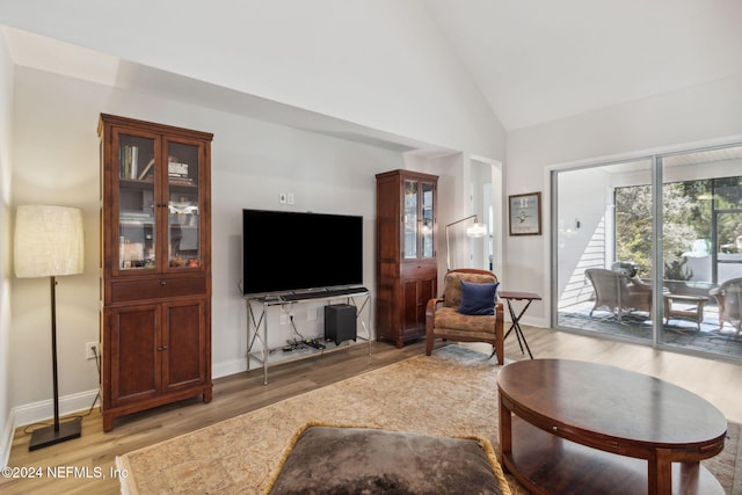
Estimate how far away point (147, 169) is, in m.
2.586
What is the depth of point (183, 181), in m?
2.732
